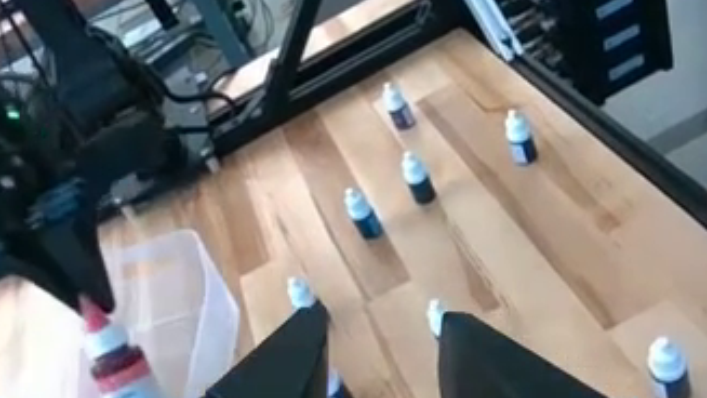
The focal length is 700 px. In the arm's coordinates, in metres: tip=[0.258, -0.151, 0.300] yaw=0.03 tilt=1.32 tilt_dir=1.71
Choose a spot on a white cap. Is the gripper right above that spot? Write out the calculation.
White cap: pixel (664, 355)
Spot straight below the gripper: below the image
Gap right in the image ≈ 0.083 m
Gap up in the image ≈ 0.189 m
Image right, in the arm's axes = (cos(yaw), sin(yaw)) = (cos(0.03), sin(0.03)) = (1.000, 0.030)
Image up, in the arm's axes = (-sin(yaw), cos(yaw)) = (-0.030, 1.000)
Move = gap right * image right + gap up * image up = 0.083 * (1.000, 0.030) + 0.189 * (-0.030, 1.000) = (0.077, 0.191) m
Target = tip + move = (0.258, -0.151) + (0.077, 0.191) = (0.335, 0.040) m
Length of the move = sqrt(0.077^2 + 0.191^2) = 0.206 m
Lined up (within 0.02 m)? 0.206 >= 0.02, so no
